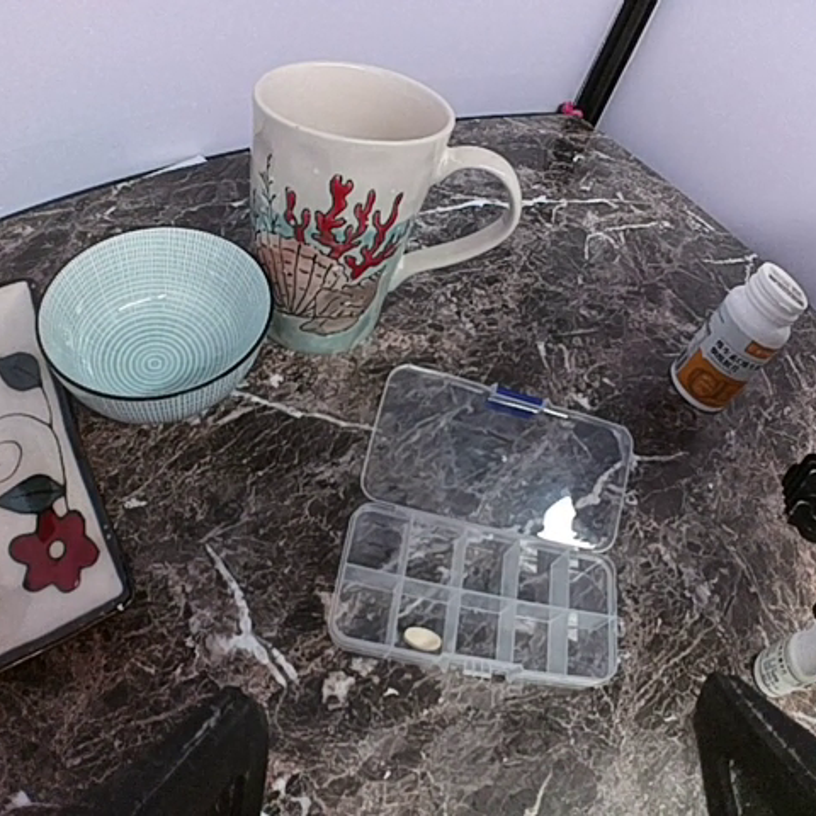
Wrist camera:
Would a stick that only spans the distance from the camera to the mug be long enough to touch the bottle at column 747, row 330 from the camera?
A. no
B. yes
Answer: A
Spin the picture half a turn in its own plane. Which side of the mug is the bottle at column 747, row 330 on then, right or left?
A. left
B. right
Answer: A
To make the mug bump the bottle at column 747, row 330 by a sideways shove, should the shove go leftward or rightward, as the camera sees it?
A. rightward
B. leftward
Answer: A
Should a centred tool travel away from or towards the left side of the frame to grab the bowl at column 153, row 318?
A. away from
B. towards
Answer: B
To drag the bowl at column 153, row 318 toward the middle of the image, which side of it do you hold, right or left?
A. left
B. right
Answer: B
